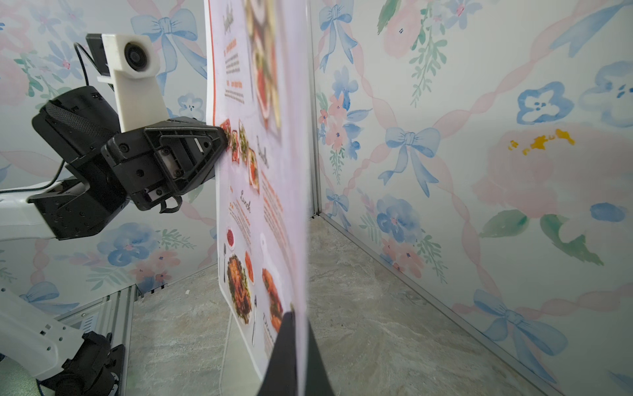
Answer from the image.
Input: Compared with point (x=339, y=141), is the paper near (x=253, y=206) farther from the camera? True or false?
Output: False.
